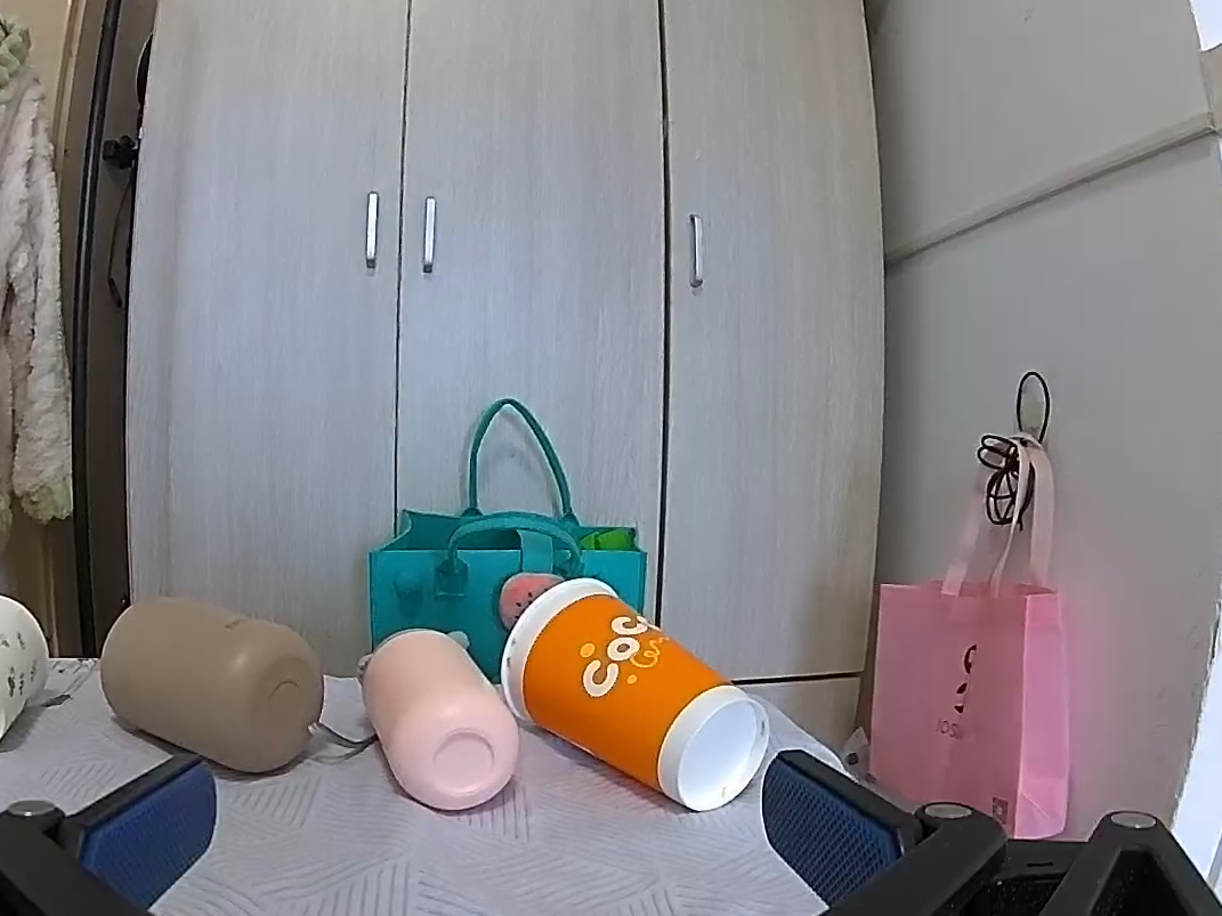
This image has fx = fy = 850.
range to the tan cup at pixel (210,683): 0.381m.
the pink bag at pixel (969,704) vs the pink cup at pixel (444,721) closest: The pink cup.
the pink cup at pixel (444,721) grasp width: 0.058m.
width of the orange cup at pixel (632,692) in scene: 0.070m.
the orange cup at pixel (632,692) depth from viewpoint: 0.393m.
